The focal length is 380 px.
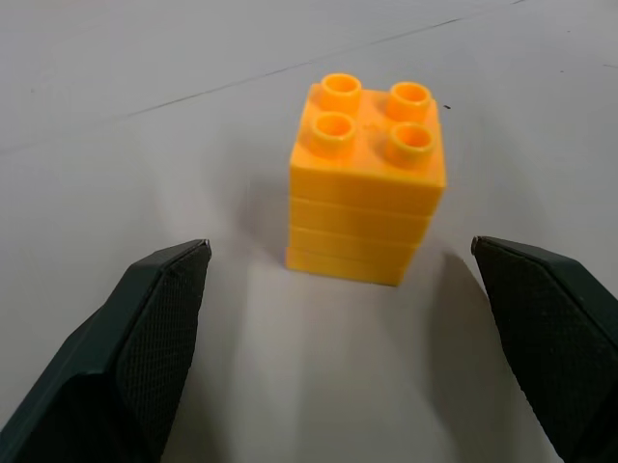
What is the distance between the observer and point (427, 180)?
7.5 centimetres

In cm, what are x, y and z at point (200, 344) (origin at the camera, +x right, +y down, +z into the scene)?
(-2.6, 2.7, 9.1)

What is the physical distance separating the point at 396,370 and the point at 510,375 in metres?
0.027

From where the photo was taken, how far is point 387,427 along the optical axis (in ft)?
0.267

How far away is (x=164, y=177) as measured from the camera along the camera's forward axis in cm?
12.3

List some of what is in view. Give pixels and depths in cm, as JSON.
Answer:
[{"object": "cube", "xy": [368, 183], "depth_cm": 7.8}]

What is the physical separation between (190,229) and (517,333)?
3.46 inches

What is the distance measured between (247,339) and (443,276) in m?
0.055

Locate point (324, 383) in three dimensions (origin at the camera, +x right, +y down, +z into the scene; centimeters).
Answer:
(0.4, 3.5, 8.7)

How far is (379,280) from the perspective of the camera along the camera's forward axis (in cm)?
10.0

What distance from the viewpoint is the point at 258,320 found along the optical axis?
0.096 metres

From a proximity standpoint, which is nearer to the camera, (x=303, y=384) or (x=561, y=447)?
(x=561, y=447)

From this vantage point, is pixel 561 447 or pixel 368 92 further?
pixel 368 92

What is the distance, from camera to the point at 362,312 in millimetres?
98

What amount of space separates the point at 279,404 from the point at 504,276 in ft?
0.188

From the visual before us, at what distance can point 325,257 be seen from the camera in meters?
0.094

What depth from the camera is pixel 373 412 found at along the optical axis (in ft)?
0.273
